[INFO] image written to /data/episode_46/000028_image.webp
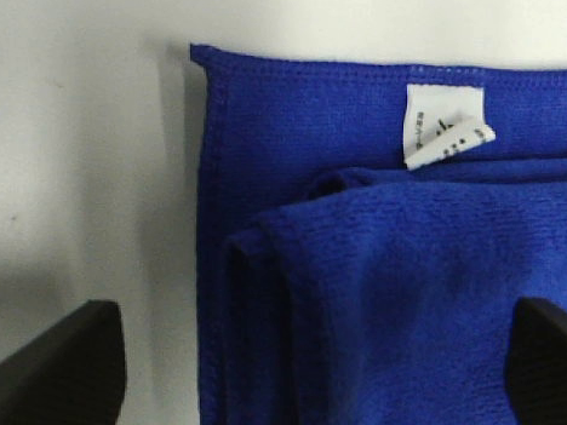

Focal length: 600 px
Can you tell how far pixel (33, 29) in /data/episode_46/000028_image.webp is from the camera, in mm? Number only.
136
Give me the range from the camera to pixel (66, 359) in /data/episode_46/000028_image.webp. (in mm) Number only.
97
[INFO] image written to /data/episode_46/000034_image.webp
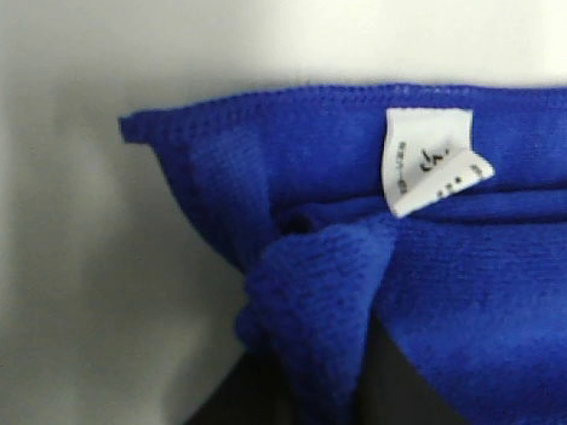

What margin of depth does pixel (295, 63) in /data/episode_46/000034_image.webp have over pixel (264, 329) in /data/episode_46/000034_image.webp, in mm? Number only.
38
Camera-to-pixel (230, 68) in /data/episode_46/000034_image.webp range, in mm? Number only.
128
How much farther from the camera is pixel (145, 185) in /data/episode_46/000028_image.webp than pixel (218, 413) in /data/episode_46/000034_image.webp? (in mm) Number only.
67
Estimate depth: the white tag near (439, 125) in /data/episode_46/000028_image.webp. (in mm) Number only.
169
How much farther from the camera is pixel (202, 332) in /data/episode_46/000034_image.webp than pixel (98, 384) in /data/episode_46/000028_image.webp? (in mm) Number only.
25
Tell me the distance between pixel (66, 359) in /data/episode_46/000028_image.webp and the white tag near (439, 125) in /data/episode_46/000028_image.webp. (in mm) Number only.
117
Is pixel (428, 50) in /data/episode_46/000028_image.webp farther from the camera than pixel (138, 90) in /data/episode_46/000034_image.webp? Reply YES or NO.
YES
